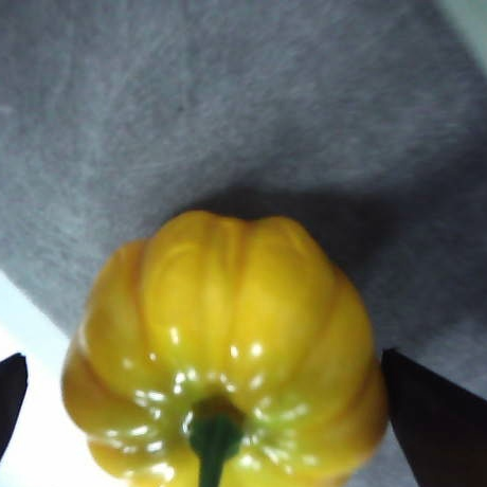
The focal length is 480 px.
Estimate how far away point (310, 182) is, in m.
0.14
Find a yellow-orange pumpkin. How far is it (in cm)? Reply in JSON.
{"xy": [227, 348], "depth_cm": 9.8}
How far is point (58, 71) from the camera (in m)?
0.14
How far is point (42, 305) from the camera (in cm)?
17.0
